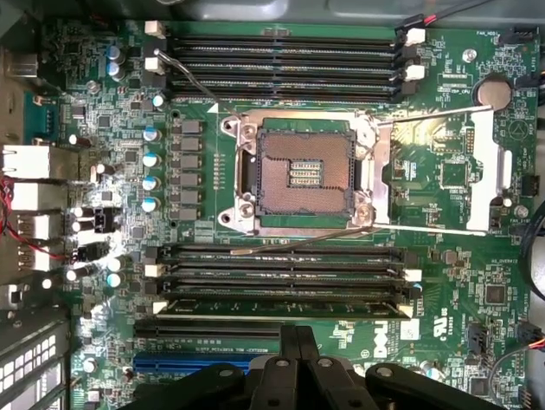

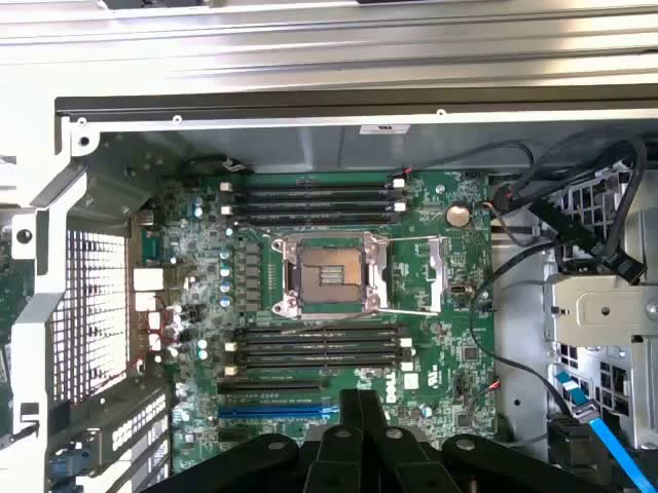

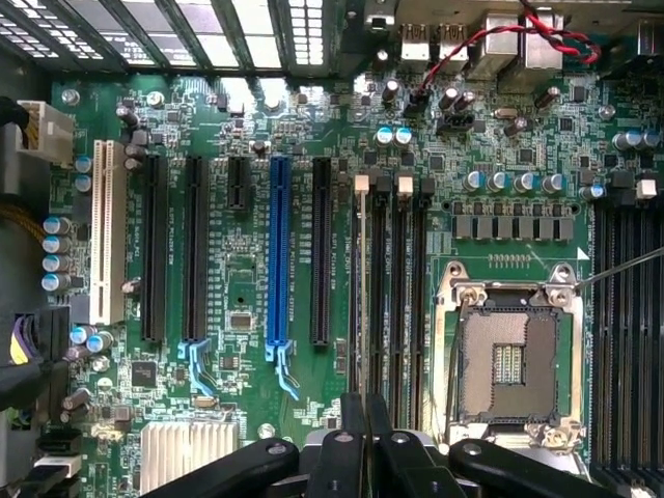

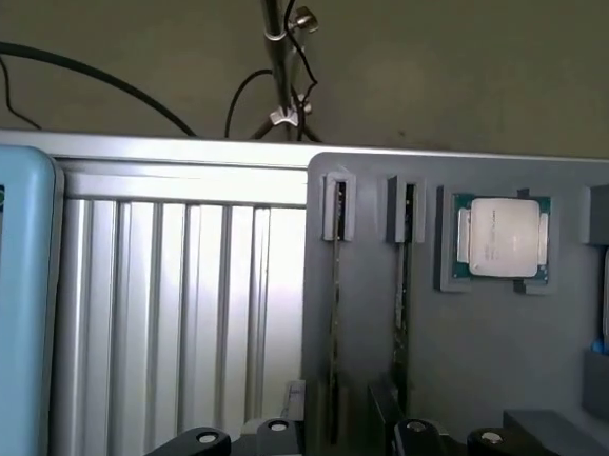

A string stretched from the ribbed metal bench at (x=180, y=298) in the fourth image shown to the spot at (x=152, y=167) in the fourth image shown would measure 8 centimeters.
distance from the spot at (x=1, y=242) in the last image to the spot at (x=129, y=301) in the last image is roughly 7 centimeters
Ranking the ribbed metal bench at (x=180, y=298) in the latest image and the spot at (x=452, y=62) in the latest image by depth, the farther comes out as the spot at (x=452, y=62) in the latest image.
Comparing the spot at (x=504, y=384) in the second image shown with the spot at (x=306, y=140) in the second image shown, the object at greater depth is the spot at (x=504, y=384) in the second image shown.
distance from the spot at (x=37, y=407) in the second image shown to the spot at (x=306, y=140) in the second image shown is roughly 21 centimeters
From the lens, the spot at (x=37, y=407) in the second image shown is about 20 centimeters away.
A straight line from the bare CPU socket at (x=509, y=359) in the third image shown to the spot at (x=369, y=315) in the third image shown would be 7 centimeters long.
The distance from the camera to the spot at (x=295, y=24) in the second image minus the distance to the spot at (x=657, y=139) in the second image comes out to 12 centimeters.
